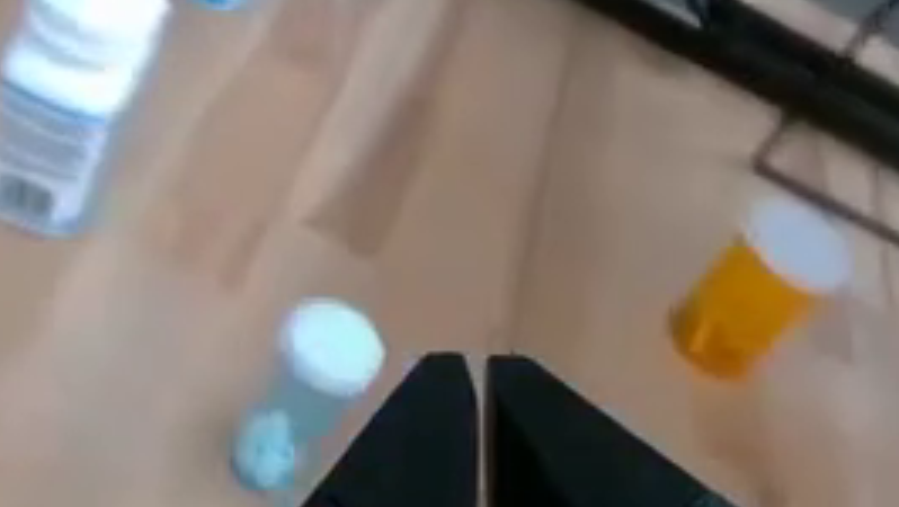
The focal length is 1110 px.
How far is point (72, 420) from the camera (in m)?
0.32
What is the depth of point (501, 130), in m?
0.52
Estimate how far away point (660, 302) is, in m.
0.47
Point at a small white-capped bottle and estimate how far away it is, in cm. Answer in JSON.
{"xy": [329, 349], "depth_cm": 29.4}
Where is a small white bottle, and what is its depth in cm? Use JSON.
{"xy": [99, 1], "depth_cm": 32.0}
